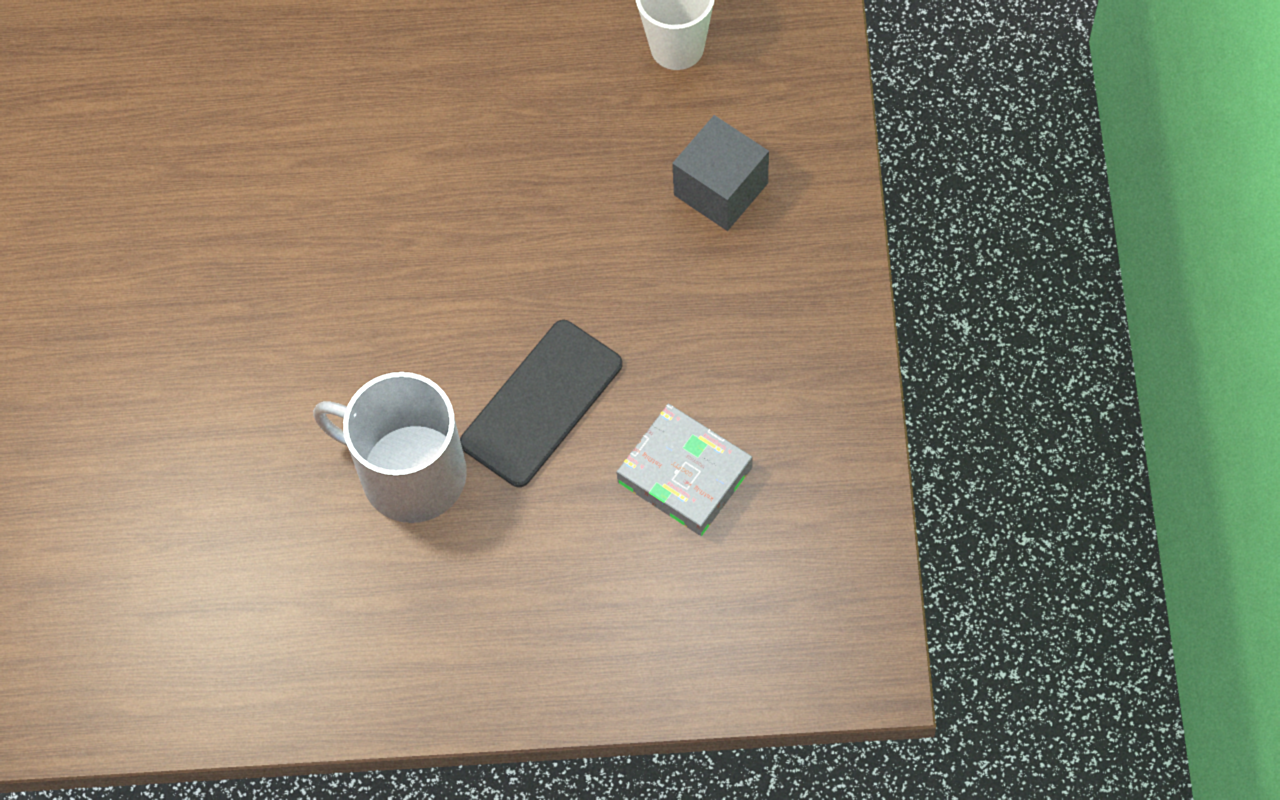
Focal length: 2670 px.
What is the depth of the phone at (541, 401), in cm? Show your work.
Physical size ~ 14.1 cm
Edge pixels: (488, 467), (593, 338)
Size in pixels = sqrt((593 - 488)**2 + (467 - 338)**2) = 166 px
Distance = focal length * physical size / size in pixels = 2670 * 14.1 / 166 = 226.8 cm
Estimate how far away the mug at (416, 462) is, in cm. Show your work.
Physical size ~ 12.4 cm
Edge pixels: (365, 385), (447, 508)
Size in pixels = sqrt((447 - 365)**2 + (508 - 385)**2) = 148 px
Distance = focal length * physical size / size in pixels = 2670 * 12.4 / 148 = 223.7 cm
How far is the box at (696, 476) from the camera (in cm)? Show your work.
Physical size ~ 8.7 cm
Edge pixels: (640, 440), (729, 498)
Size in pixels = sqrt((729 - 640)**2 + (498 - 440)**2) = 106 px
Distance = focal length * physical size / size in pixels = 2670 * 8.7 / 106 = 219.1 cm
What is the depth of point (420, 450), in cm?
218.1
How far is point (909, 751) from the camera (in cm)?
286.9
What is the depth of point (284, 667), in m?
2.116
